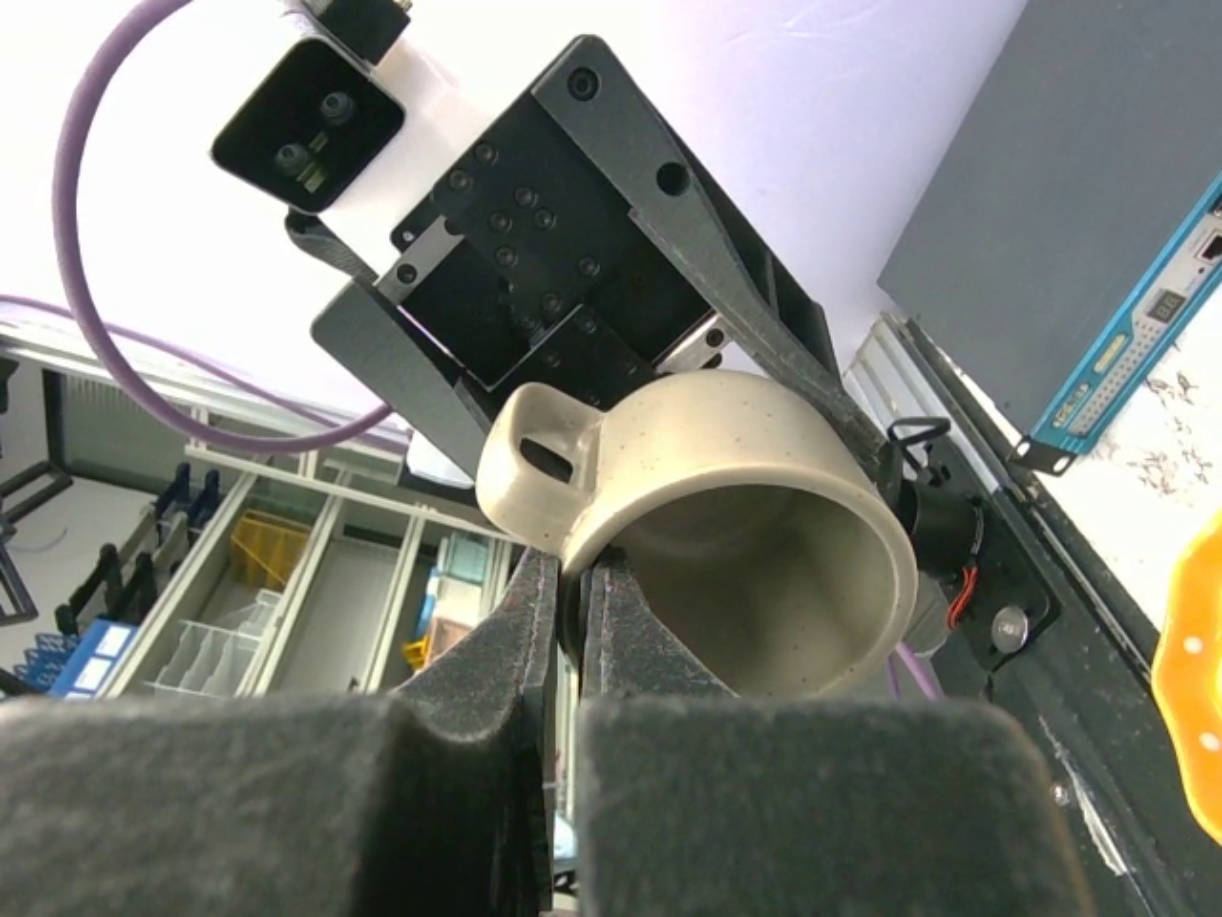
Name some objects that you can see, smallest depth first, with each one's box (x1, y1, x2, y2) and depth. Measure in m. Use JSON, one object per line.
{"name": "blue network switch", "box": [880, 0, 1222, 474], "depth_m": 0.476}
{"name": "clear plastic bin", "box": [149, 590, 281, 697], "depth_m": 2.205}
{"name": "yellow storage bin", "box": [231, 510, 311, 592], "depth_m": 2.599}

